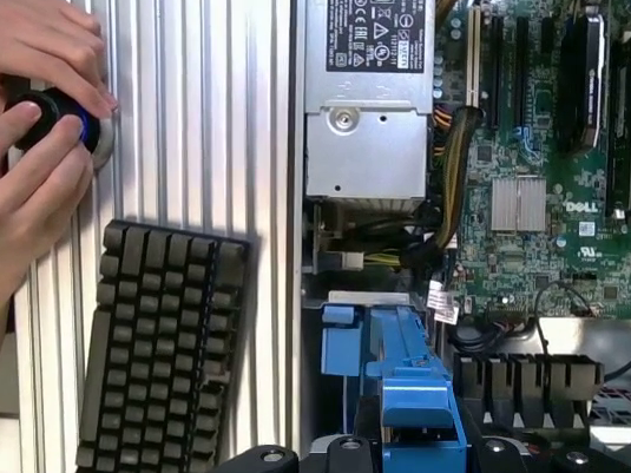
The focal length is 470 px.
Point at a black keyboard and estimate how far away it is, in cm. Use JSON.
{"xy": [171, 286], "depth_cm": 38.8}
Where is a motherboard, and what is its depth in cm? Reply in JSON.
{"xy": [611, 179], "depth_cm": 38.0}
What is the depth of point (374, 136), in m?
0.24
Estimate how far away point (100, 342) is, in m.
0.39
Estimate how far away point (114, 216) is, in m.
0.42
